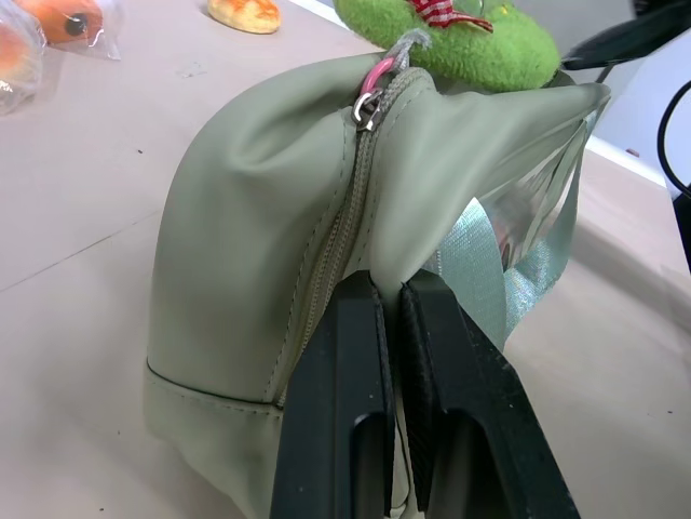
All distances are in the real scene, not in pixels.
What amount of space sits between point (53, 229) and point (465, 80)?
9.12 inches

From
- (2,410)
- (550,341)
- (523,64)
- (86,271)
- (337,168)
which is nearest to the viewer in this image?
(337,168)

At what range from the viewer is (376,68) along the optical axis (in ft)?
0.370

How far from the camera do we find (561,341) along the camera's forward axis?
0.302m

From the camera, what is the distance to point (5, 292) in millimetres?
203

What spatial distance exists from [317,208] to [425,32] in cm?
6.9

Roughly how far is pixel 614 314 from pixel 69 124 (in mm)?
448

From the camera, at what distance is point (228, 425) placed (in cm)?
11.9

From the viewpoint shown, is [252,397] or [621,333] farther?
[621,333]

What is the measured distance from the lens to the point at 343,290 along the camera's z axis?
0.268 feet

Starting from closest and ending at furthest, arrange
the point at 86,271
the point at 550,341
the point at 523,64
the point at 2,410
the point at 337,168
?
the point at 337,168
the point at 523,64
the point at 2,410
the point at 86,271
the point at 550,341

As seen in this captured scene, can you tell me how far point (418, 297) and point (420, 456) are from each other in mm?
26

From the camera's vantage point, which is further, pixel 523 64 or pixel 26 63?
pixel 26 63

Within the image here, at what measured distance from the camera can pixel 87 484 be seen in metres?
0.160

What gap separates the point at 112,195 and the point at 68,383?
13.3cm

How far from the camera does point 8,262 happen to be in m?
0.214

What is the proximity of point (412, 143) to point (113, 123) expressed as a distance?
1.013 feet

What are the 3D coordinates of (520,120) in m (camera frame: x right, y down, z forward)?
(0.050, -0.040, 0.121)

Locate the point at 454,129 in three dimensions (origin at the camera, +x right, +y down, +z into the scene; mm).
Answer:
(26, -32, 105)

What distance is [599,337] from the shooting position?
31.7cm

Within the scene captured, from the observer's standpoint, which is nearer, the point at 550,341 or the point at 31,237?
the point at 31,237

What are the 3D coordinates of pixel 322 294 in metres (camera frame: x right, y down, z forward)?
(-0.006, 0.009, 0.107)

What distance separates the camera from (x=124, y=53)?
16.18 inches
